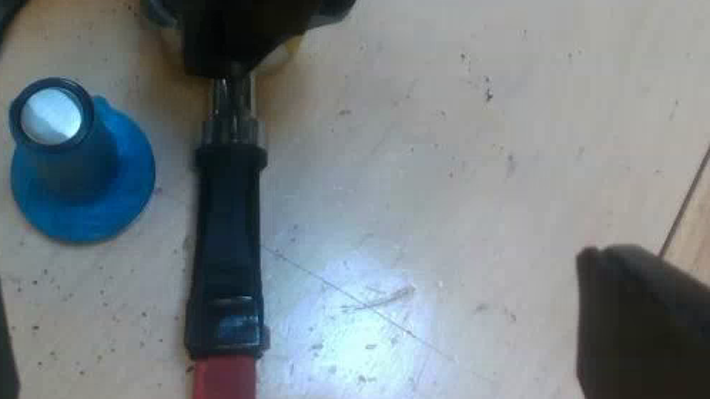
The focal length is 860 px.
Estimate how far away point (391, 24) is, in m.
0.34
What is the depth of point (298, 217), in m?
0.31
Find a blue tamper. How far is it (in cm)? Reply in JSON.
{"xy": [84, 166], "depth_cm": 26.4}
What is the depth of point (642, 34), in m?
0.34
